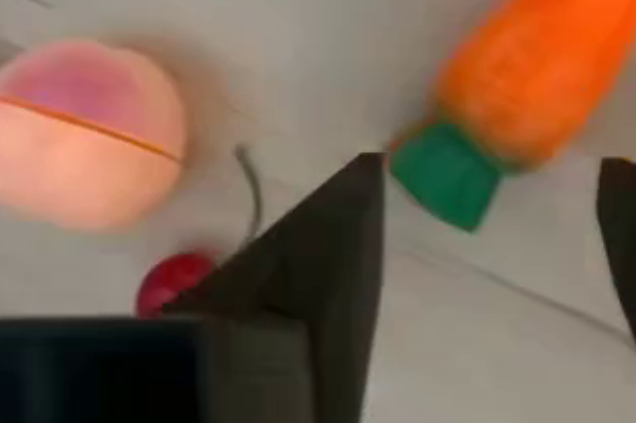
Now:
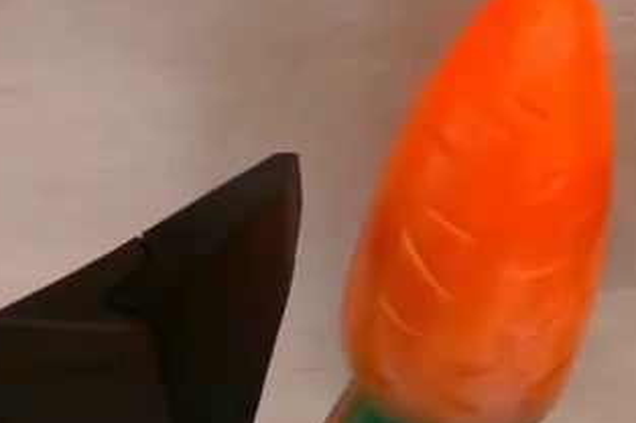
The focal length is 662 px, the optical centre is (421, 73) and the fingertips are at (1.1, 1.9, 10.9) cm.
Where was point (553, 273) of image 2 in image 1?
[581, 83]
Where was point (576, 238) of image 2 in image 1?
[600, 67]
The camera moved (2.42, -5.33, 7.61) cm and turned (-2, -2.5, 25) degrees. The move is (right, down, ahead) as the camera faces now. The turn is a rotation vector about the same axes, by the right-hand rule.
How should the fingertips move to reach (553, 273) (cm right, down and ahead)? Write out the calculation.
Match in image 1: (581, 83)
Lens distortion: small
With the camera's turn undone = (581, 83) rotated by (2, 2.5, -25) degrees = (595, -15)
Parallax in y = -15 - 273 = -288 px
Pixels from centre = -15 - 73 = -88 px
Depth = (focal length * move down - pixels from centre * move ahead) / parallax = (662 * (-5.33) - (-88) * 7.61) / (-288) = (-3528.46 - (-669.68)) / (-288) = -2858.78 / (-288) = 9.9 cm
Right of the camera = (x - centre x) * depth / focal length = (553 - 421) * 9.9 / 662 = 2.0 cm
Down from the camera = (y - centre y) * depth / focal length = (273 - 73) * 9.9 / 662 = 3.0 cm
Offset = (right, down, depth) - fingertips = (2.0, 3.0, 9.9) - (1.1, 1.9, 10.9) = (0.9, 1.1, -1.0) cm
Between the fingers? yes
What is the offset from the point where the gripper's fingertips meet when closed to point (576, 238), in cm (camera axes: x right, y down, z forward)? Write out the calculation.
Match in image 1: (600, 67)
Lens distortion: small
With the camera's turn undone = (600, 67) rotated by (2, 2.5, -25) degrees = (606, -38)
Parallax in y = -38 - 238 = -276 px
Pixels from centre = -38 - 73 = -111 px
Depth = (focal length * move down - pixels from centre * move ahead) / parallax = (662 * (-5.33) - (-111) * 7.61) / (-276) = (-3528.46 - (-844.71)) / (-276) = -2683.75 / (-276) = 9.7 cm
Right of the camera = (x - centre x) * depth / focal length = (576 - 421) * 9.7 / 662 = 2.3 cm
Down from the camera = (y - centre y) * depth / focal length = (238 - 73) * 9.7 / 662 = 2.4 cm
Offset = (right, down, depth) - fingertips = (2.3, 2.4, 9.7) - (1.1, 1.9, 10.9) = (1.2, 0.5, -1.2) cm
Between the fingers? yes
